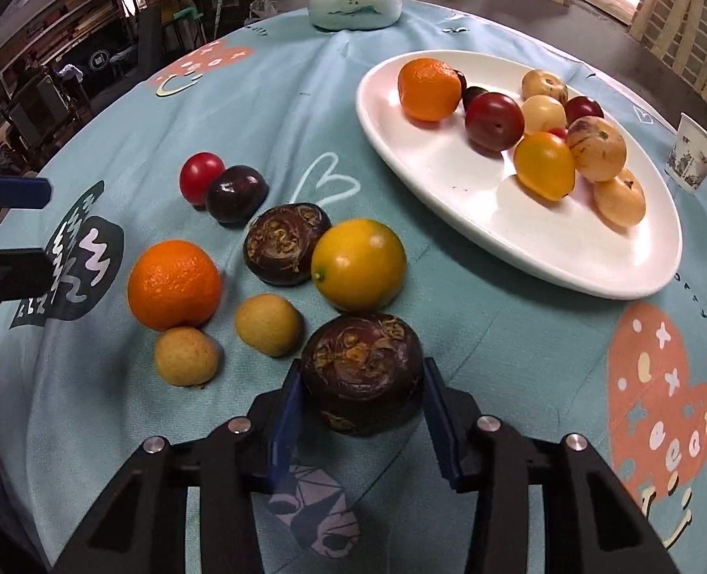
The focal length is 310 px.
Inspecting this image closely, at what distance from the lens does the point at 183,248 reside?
4.50 inches

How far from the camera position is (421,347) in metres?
0.114

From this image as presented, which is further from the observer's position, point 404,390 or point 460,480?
point 404,390

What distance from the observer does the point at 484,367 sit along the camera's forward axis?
119mm

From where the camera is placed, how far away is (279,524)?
3.74 inches

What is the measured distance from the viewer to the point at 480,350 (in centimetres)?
12.2

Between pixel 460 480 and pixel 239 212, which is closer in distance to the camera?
pixel 460 480

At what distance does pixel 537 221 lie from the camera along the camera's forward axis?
0.483 ft

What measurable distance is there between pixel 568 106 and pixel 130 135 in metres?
0.413

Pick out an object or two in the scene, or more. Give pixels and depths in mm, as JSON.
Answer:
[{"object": "white plate", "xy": [543, 243], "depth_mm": 140}, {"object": "red fruit", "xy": [201, 174], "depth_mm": 152}, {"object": "dark plum", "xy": [235, 193], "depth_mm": 147}, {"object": "yellow citrus", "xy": [357, 265], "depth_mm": 111}]

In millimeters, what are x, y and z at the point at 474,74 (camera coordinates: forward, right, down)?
(212, 107, -194)

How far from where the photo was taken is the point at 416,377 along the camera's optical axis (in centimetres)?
10.5

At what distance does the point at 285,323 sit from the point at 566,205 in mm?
177

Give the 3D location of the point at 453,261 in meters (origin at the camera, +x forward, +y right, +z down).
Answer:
(0.142, 0.048, -0.012)

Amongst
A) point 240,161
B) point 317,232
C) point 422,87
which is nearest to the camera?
point 317,232

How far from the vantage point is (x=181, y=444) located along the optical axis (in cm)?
7.1

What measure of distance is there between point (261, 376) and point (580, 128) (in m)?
0.214

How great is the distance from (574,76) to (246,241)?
1.531 feet
